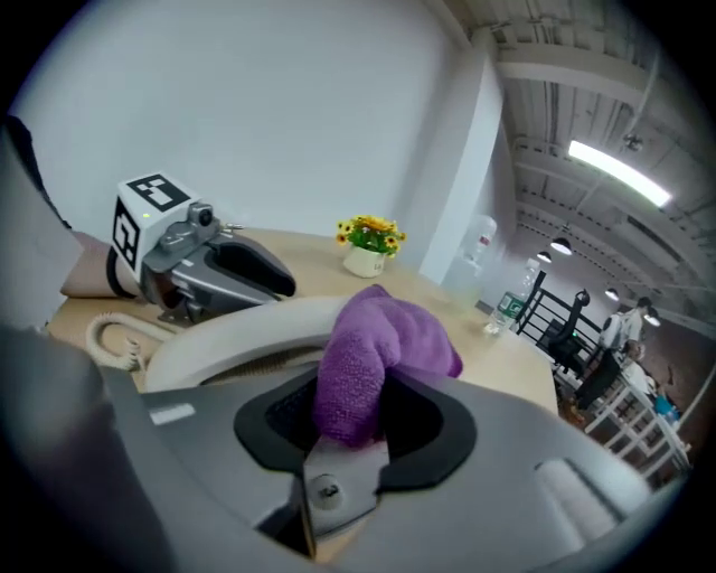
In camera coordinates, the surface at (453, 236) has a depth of 119.7 cm.
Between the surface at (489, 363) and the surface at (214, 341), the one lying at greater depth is the surface at (489, 363).
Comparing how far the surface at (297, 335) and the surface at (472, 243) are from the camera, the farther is the surface at (472, 243).
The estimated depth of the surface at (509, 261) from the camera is 413.2 cm.
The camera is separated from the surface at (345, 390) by 7.0 cm.
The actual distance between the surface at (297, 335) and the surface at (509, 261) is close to 616.4 cm.
